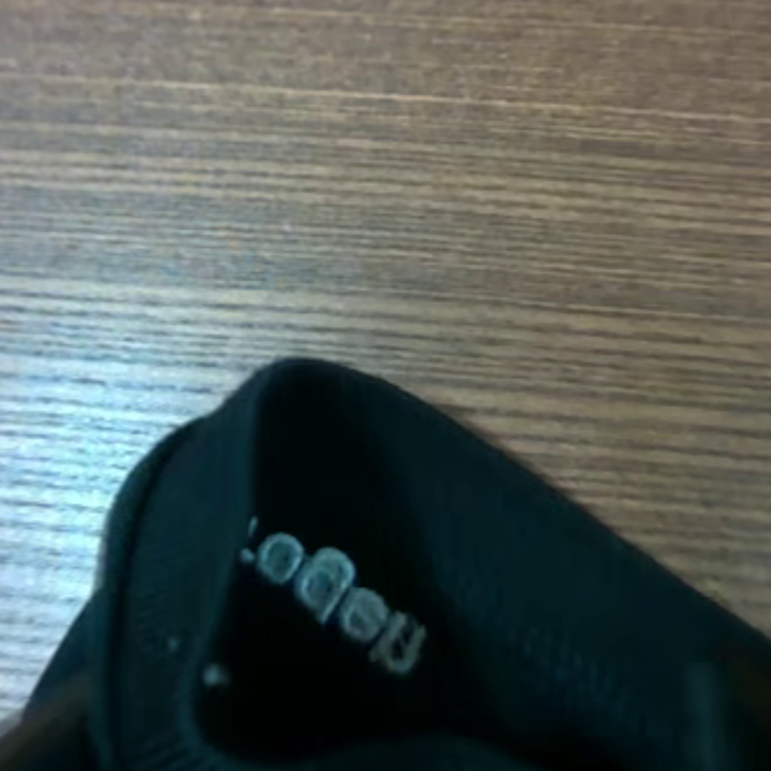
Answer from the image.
In the wrist camera view, aligning the jaws with the black fabric at 567,716 takes a move of two centimetres right and zero centimetres down.
